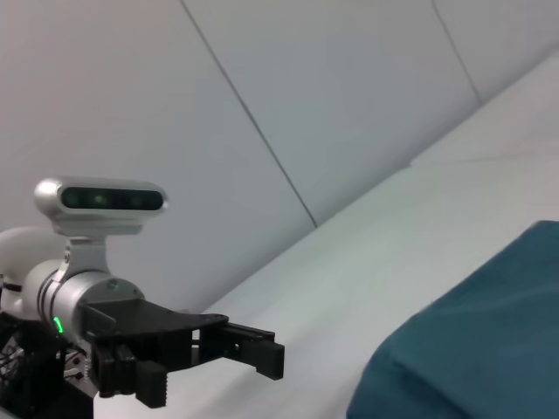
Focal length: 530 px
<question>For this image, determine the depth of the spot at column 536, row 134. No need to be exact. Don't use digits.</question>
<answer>Sixty-eight centimetres</answer>
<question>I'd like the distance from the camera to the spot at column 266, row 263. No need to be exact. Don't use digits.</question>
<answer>Eighty-seven centimetres</answer>
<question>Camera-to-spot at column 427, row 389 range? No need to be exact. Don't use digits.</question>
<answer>Twenty-nine centimetres</answer>
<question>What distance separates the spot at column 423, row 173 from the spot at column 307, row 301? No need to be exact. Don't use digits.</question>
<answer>Thirty-one centimetres</answer>
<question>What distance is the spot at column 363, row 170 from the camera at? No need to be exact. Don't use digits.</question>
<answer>Ninety-one centimetres</answer>
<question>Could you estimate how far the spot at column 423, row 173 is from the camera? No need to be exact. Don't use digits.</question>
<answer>Seventy-nine centimetres</answer>
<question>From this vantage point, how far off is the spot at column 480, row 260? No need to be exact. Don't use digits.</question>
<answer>Forty-seven centimetres</answer>
